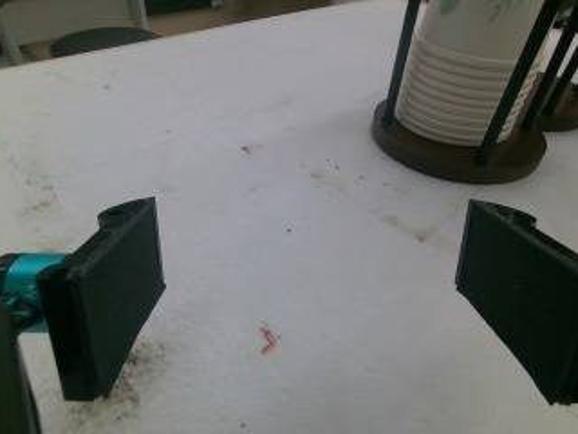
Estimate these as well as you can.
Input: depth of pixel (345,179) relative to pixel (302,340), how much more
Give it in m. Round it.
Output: 0.08 m
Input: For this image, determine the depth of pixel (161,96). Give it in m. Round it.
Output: 0.31 m
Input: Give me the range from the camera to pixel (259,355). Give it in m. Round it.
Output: 0.14 m
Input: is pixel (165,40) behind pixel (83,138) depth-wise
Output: Yes
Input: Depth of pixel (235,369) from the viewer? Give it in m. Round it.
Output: 0.13 m
